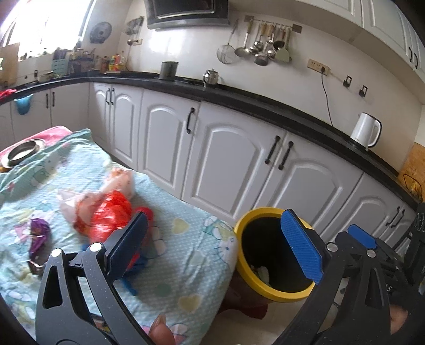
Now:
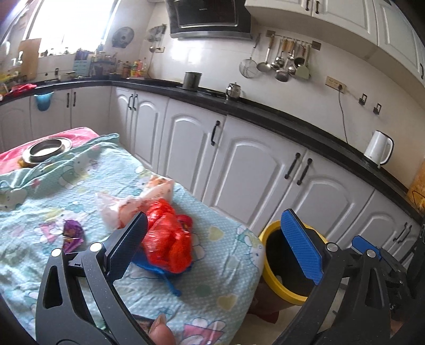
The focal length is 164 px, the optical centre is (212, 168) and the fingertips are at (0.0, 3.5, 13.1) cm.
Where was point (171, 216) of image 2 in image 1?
[120, 208]
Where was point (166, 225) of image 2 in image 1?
[110, 218]
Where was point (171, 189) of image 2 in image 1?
[131, 180]
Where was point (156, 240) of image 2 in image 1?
[98, 235]
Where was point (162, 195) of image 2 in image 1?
[120, 187]
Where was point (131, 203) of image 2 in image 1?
[89, 197]
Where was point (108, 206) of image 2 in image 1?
[65, 202]
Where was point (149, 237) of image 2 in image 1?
[94, 232]
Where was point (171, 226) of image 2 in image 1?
[115, 219]
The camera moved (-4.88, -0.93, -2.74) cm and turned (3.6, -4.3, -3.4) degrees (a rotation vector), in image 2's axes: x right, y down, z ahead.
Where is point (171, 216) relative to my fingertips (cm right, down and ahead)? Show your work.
Same point in image 1: (120, 208)
Lens distortion: too large to triangulate
Estimated depth ≈ 19.7 cm
Right of the camera ≈ -5.1 cm
Down from the camera ≈ 6.0 cm
From the fingertips = (right, down, depth) − fingertips = (-5.1, 6.0, 19.7) − (0.0, 3.5, 13.1) = (-5.1, 2.5, 6.6) cm
Is that point where the fingertips would close? no
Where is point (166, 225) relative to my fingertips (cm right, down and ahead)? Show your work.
Same point in image 1: (110, 218)
Lens distortion: too large to triangulate
Estimated depth ≈ 17.9 cm
Right of the camera ≈ -5.4 cm
Down from the camera ≈ 6.7 cm
From the fingertips = (right, down, depth) − fingertips = (-5.4, 6.7, 17.9) − (0.0, 3.5, 13.1) = (-5.4, 3.2, 4.8) cm
Is that point where the fingertips would close? no
